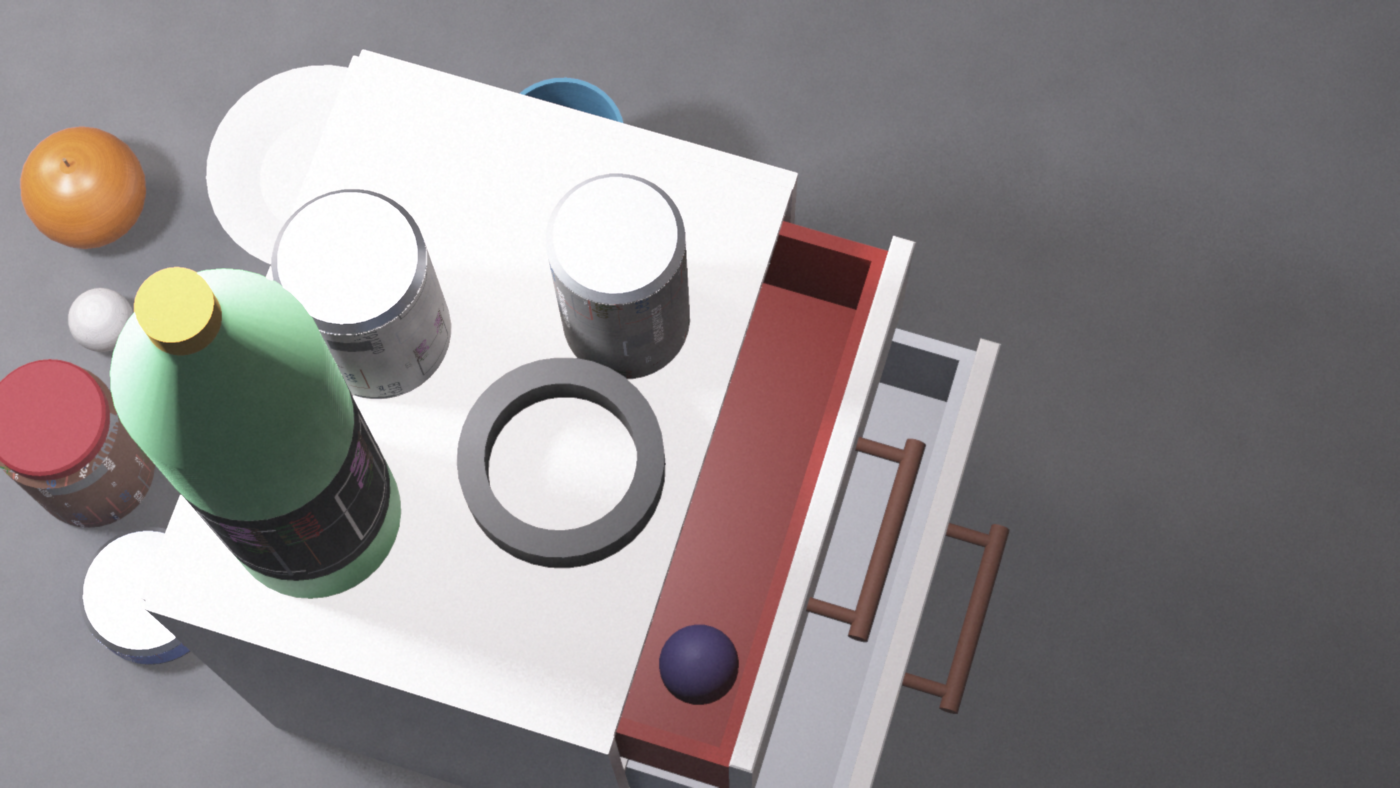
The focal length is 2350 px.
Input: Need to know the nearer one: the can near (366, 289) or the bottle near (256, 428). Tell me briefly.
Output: That's the bottle.
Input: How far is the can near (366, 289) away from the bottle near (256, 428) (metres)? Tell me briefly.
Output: About 0.18 m.
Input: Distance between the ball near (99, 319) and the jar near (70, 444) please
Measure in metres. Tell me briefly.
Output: About 0.14 m apart.
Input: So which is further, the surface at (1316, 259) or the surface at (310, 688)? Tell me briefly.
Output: That would be the surface at (1316, 259).
